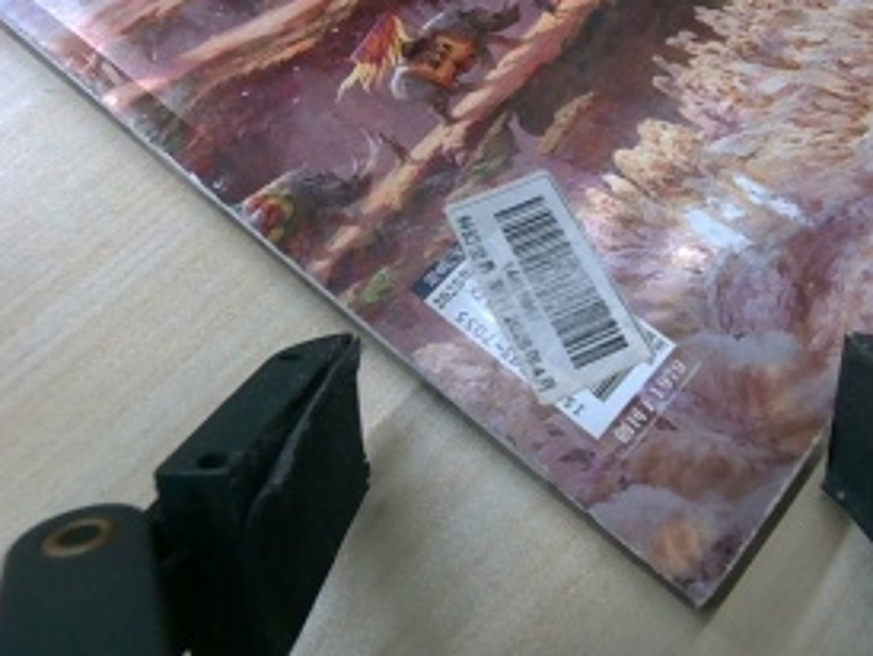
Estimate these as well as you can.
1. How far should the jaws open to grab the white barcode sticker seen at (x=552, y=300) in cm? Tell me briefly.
1.9 cm wide.
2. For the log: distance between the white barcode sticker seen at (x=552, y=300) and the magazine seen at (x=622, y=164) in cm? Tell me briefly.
I'd say 3.0 cm.
